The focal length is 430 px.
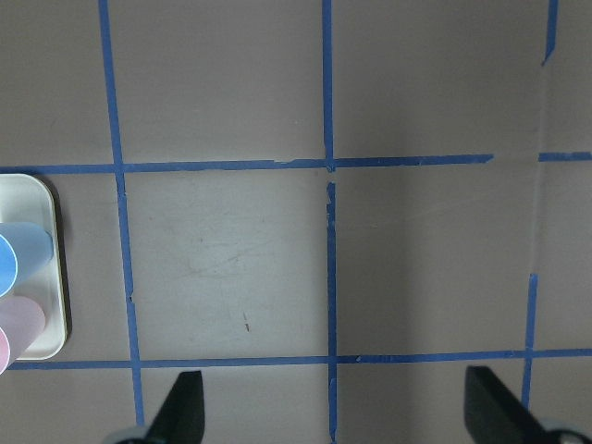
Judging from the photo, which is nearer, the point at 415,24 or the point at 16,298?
the point at 415,24

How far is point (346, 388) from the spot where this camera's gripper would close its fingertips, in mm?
406

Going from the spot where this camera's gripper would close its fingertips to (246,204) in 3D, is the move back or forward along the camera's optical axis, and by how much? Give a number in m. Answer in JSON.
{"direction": "forward", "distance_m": 0.336}

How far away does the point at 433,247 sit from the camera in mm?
505

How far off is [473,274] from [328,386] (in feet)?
0.734

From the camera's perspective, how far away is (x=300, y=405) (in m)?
0.538

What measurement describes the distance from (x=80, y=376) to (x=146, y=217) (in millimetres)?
222

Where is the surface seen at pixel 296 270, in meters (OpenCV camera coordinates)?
(-0.004, 0.059, 0.509)

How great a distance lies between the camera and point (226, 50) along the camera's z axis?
0.467 metres

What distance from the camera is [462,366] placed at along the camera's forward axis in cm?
53.0

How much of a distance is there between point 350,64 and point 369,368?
362 mm

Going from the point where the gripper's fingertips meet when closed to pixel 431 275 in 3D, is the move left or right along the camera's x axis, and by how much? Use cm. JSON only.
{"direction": "right", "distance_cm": 14.5}

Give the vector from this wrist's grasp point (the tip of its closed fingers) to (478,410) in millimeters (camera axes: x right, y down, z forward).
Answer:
(44, 1, -26)

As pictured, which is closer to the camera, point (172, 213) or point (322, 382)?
point (172, 213)

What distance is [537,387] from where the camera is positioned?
1.757ft

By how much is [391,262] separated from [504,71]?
247 mm

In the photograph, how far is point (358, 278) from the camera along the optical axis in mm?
511

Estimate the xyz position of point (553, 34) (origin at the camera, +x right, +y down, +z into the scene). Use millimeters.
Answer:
(278, -204, 466)

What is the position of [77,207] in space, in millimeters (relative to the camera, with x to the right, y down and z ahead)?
(-259, -16, 497)

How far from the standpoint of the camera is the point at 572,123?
1.581 ft

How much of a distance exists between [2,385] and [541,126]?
0.720 meters

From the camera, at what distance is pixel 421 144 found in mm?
485

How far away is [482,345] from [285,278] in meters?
0.256

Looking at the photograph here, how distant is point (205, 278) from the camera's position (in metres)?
0.511
